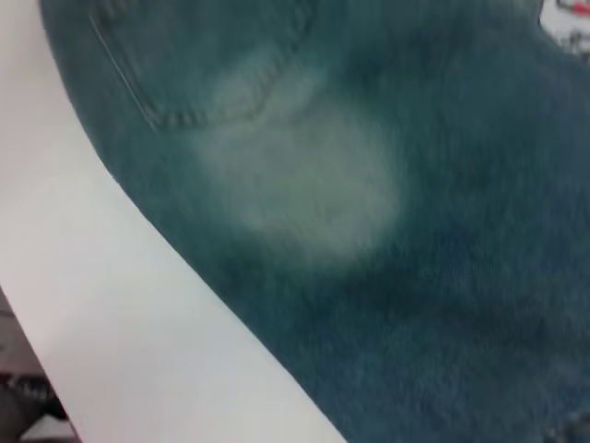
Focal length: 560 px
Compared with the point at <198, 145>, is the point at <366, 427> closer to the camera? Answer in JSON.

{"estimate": true}

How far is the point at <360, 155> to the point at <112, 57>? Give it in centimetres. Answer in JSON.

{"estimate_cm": 19.8}

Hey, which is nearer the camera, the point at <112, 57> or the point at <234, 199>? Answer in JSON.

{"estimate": "point at <234, 199>"}

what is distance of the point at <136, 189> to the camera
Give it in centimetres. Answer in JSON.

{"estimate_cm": 33.7}

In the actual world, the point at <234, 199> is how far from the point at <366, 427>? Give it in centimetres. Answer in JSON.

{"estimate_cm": 13.9}

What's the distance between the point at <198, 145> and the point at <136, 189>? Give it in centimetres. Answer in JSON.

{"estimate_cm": 4.6}

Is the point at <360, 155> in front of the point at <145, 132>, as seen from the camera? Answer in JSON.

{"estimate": true}

